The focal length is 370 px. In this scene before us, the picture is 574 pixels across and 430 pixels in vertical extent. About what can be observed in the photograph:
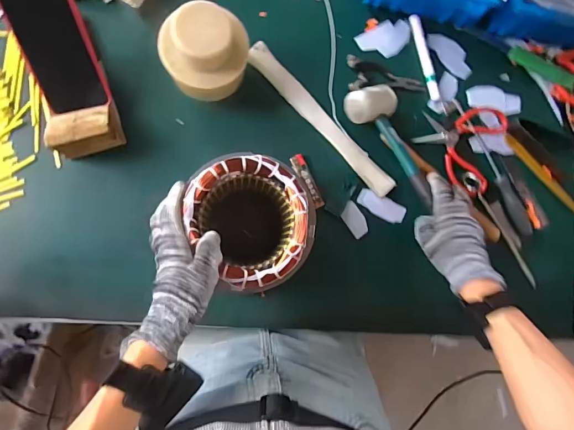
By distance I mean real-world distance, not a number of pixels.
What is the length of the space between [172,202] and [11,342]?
0.881 meters

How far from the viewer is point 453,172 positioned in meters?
0.591

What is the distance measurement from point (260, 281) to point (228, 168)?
12.4 centimetres

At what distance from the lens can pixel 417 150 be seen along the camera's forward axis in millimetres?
592

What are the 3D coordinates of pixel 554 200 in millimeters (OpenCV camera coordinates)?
(450, -24, 621)

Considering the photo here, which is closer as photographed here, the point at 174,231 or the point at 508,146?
the point at 174,231

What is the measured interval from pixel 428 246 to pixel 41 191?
53.8 centimetres

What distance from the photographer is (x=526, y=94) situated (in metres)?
0.632

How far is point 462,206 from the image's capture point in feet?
1.590

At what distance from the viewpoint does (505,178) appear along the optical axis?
0.601m

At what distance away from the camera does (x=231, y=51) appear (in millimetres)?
483

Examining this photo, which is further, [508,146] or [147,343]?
[508,146]

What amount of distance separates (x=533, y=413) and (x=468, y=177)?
0.340m

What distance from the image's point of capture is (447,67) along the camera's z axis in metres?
0.619

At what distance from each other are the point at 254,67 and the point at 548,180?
52.0cm

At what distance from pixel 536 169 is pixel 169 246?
600mm

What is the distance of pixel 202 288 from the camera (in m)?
0.351

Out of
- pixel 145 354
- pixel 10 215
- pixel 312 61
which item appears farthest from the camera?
pixel 312 61

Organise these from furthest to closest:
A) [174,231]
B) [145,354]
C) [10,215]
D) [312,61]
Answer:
[312,61] → [10,215] → [174,231] → [145,354]

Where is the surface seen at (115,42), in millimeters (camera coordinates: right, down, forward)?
(-252, -254, 544)

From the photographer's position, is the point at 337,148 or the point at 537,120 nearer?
the point at 337,148

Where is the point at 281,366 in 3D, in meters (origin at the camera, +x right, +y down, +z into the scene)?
(-0.007, 0.190, 0.464)

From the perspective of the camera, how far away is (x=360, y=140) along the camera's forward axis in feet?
1.950
